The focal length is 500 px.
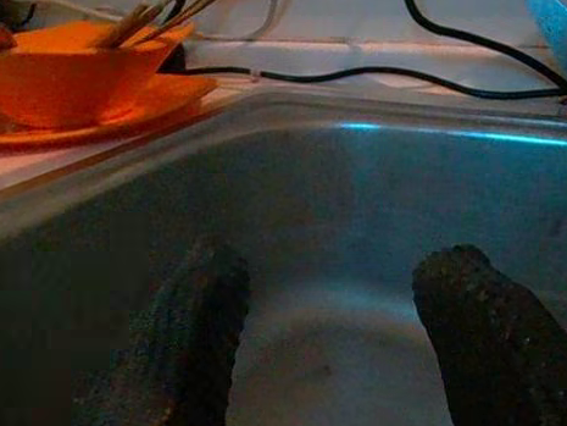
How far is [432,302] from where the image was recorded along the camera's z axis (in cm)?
9.6

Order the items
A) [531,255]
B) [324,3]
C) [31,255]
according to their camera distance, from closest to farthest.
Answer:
[31,255]
[531,255]
[324,3]

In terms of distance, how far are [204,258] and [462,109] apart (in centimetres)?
30.4

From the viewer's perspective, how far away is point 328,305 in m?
0.392

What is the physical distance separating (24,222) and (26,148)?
0.381ft

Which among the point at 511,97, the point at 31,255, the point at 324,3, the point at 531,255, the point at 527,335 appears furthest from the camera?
the point at 324,3

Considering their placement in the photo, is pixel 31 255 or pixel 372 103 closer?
pixel 31 255

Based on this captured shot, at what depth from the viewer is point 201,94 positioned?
378 mm

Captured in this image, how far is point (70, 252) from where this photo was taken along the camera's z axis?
258 mm

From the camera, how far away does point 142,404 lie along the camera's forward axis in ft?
0.201

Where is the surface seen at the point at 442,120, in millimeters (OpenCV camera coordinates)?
(111, -65, 341)

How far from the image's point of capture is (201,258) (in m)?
0.092

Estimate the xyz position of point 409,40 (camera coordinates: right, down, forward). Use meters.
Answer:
(0.104, -0.143, 0.407)

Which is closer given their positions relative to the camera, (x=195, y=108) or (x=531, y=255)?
(x=531, y=255)

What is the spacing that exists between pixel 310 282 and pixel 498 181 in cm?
16.0

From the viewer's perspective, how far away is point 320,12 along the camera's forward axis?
1.442 feet

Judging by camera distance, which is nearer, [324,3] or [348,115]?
[348,115]

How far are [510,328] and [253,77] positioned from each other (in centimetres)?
44.2

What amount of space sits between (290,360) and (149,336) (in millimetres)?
311

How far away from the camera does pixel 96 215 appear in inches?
10.72

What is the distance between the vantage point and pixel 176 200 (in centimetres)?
31.8

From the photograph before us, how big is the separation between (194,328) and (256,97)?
0.364 meters

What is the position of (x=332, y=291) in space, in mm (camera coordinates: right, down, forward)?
(39, 63, 393)
